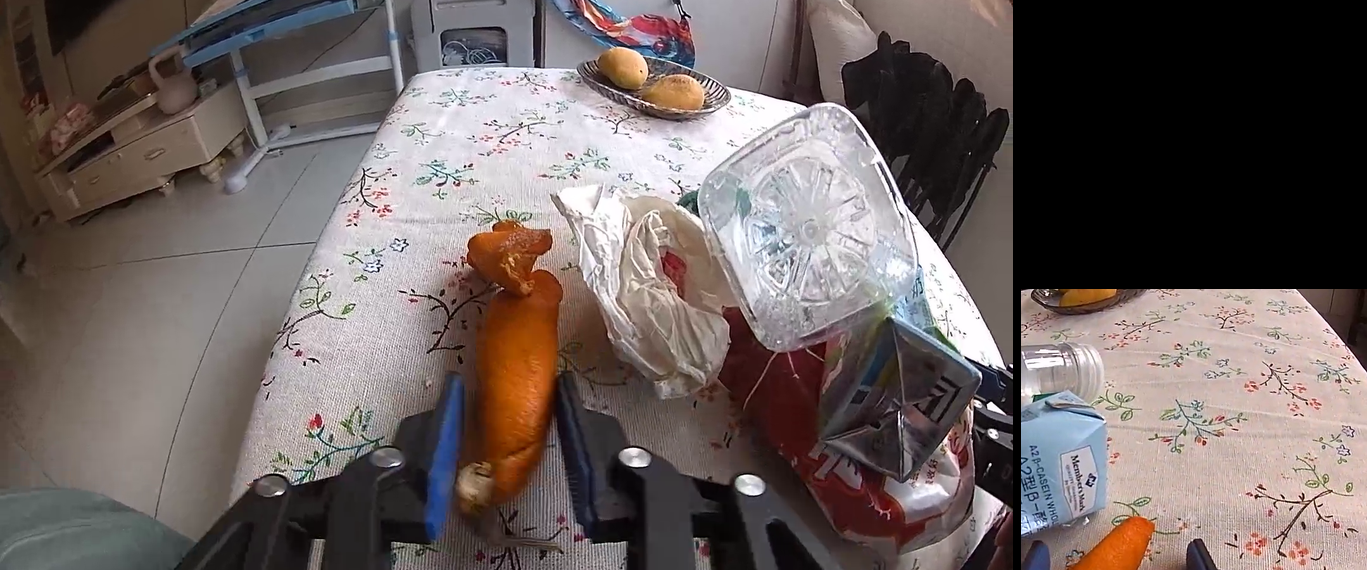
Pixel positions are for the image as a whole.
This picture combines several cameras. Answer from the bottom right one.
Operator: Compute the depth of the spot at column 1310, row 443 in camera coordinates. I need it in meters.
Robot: 0.17 meters
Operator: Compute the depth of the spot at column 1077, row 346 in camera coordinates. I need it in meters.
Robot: 0.17 meters
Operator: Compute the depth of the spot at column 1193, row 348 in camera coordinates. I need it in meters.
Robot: 0.24 meters
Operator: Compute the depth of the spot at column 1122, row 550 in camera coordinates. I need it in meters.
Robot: 0.10 meters
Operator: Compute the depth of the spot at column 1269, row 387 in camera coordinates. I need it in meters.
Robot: 0.21 meters
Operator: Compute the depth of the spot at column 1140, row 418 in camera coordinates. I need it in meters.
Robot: 0.18 meters
